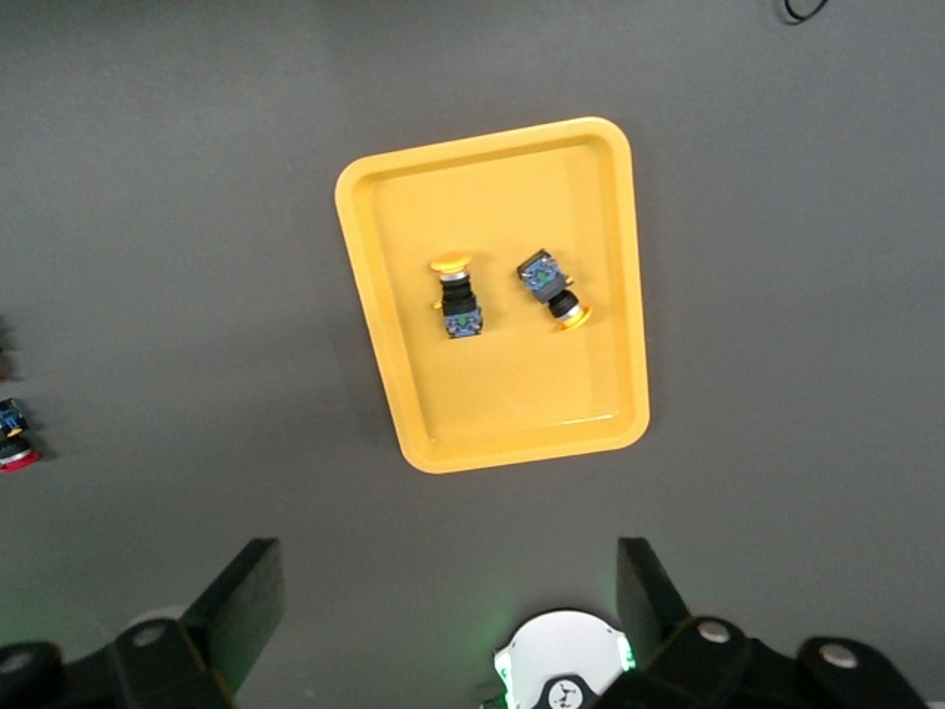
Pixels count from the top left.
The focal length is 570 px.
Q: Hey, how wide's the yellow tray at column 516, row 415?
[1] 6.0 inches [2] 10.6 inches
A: 2
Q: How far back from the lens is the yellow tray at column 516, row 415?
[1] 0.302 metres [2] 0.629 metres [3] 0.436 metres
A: 2
